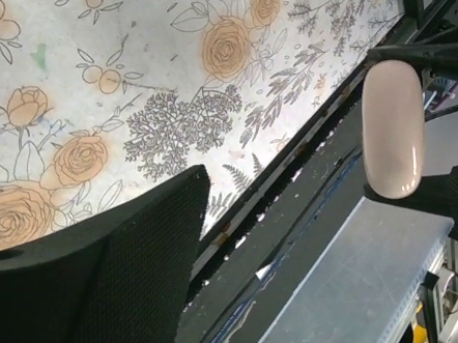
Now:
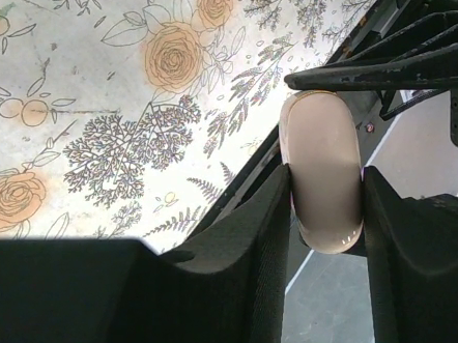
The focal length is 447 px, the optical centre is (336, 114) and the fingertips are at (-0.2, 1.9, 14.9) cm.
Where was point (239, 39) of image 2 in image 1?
[281, 40]
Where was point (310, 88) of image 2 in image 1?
[391, 58]
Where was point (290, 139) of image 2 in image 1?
[368, 95]
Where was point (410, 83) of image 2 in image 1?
out of view
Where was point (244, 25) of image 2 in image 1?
[286, 27]
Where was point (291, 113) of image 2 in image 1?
[369, 74]
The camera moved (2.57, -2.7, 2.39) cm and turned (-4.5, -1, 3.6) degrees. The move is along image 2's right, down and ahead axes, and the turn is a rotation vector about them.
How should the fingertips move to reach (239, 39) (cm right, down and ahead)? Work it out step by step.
Same point in image 1: (281, 40)
Lens distortion: small
Corrected for the turn = (281, 40) rotated by (4.5, 1, -3.6) degrees = (282, 7)
Shift in x = 282 - 239 = 43 px
Pixels from centre = 282 - 336 = -54 px
Depth = (focal length * move right - pixels from centre * move ahead) / shift = (447 * 2.57 - (-54) * 2.39) / 43 = (1148.79 - (-129.06)) / 43 = 1277.85 / 43 = 29.7 cm
Right of the camera = (x - centre x) * depth / focal length = (239 - 336) * 29.7 / 447 = -6.4 cm
Down from the camera = (y - centre y) * depth / focal length = (39 - 114) * 29.7 / 447 = -5.0 cm
From the fingertips = (right, down, depth) - fingertips = (-6.4, -5.0, 29.7) - (-0.2, 1.9, 14.9) = (-6.2, -6.9, 14.8) cm
If I closed now, would that point be between the fingertips? no
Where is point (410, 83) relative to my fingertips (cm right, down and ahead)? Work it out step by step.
Same point in image 1: out of view, so can't triangulate
Estimated depth ~ 14.7 cm
Right of the camera = (x - centre x) * depth / focal length = (410 - 336) * 14.7 / 447 = 2.4 cm
Down from the camera = (y - centre y) * depth / focal length = (83 - 114) * 14.7 / 447 = -1.0 cm
From the fingertips = (right, down, depth) - fingertips = (2.4, -1.0, 14.7) - (-0.2, 1.9, 14.9) = (2.6, -2.9, -0.2) cm
If I closed now, would that point be between the fingertips? no
